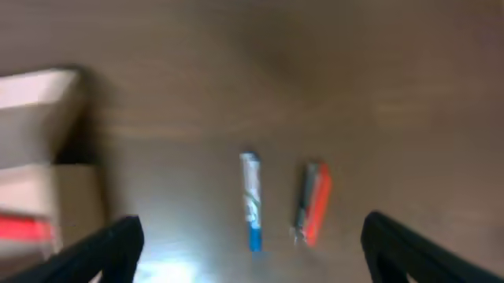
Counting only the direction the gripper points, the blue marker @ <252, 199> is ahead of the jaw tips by 0.230 metres.
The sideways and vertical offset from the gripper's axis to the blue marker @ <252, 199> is 0.002 metres right and 0.160 metres down.
